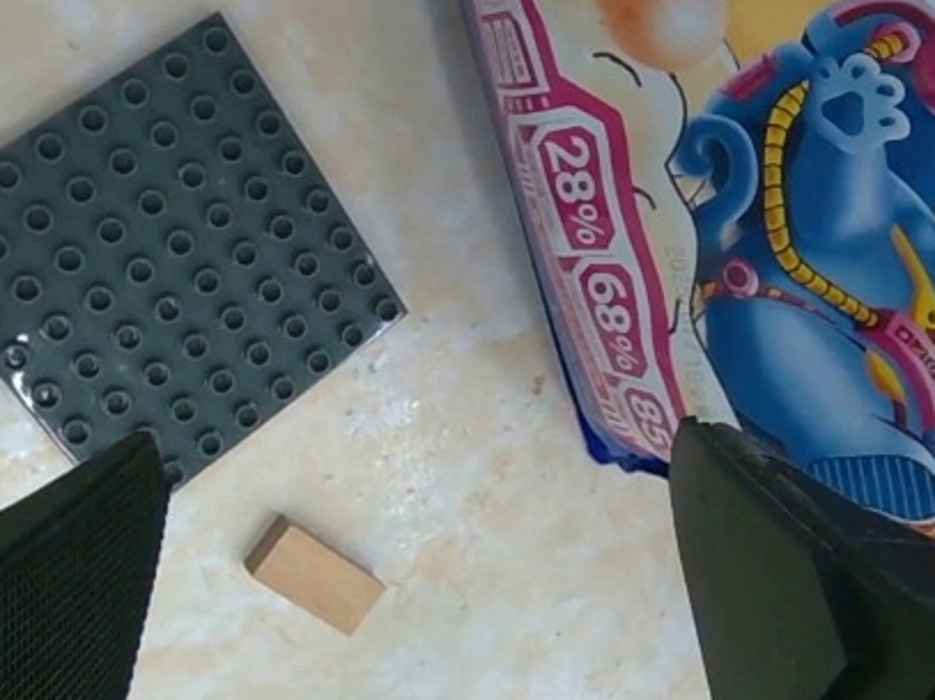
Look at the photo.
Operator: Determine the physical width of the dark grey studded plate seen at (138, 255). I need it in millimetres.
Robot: I'd say 126 millimetres.
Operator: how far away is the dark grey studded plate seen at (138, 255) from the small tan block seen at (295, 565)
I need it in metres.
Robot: Somewhere around 0.13 metres.
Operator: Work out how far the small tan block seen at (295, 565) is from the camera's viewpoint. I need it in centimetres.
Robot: The camera is 37 centimetres from the small tan block seen at (295, 565).
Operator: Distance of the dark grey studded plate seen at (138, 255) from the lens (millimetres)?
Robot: It's about 332 millimetres away.
